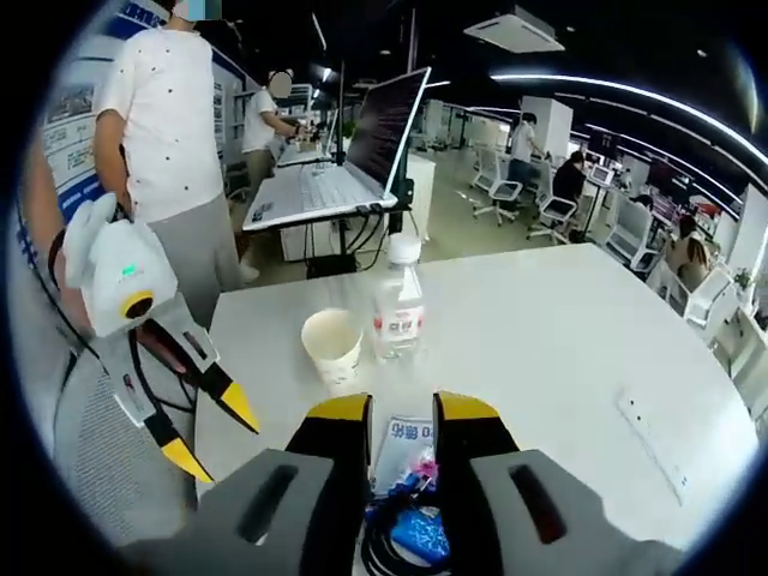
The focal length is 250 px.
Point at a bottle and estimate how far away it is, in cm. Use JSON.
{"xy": [399, 303], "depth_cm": 25.0}
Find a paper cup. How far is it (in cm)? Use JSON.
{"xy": [331, 339], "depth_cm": 30.5}
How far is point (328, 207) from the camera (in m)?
0.38
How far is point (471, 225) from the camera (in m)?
2.78
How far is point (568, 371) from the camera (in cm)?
30.9
